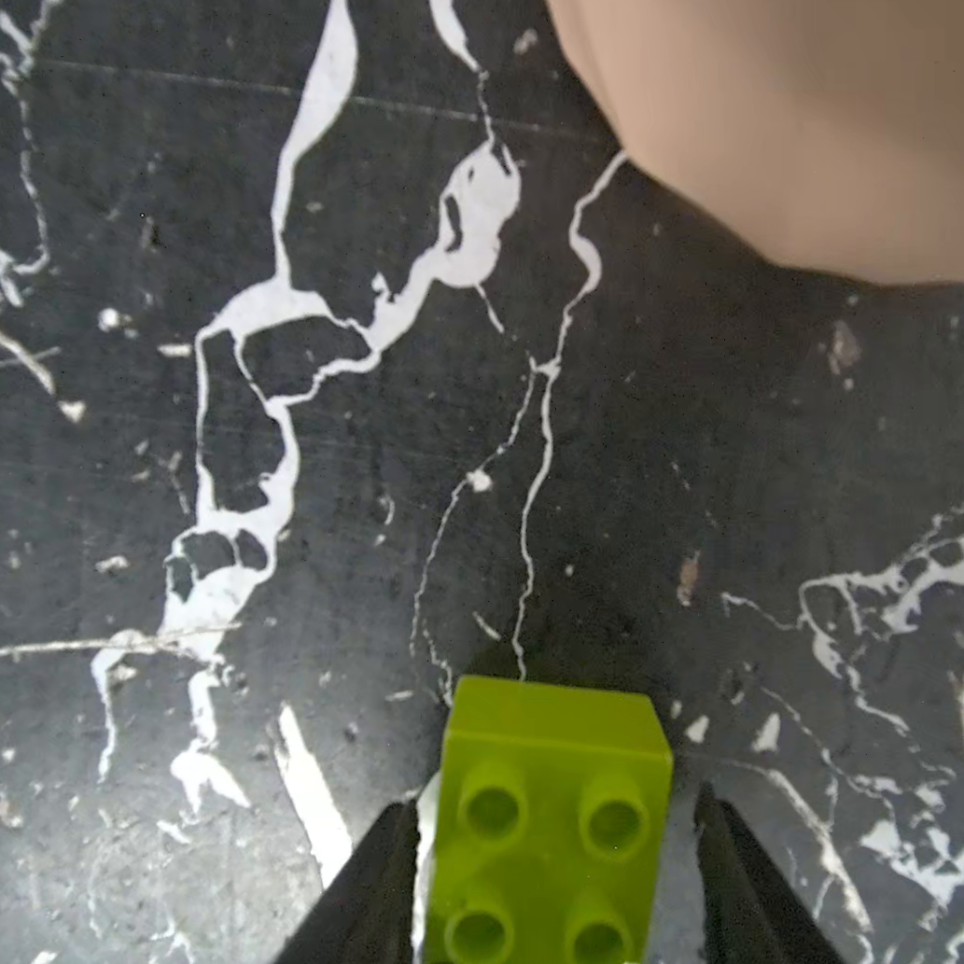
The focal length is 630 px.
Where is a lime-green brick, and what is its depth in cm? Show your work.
Pixel: (559, 761)
Edges: (435, 852), (656, 875)
Size in the image = √((656 - 435)² + (875 - 852)²) = 222 px
Actual size ≈ 3.0 cm
Distance = focal length × actual size / size in the image = 630 × 3.0 / 222 = 8.5 cm
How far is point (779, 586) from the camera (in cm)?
10.7
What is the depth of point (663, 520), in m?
0.105
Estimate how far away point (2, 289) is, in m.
0.098
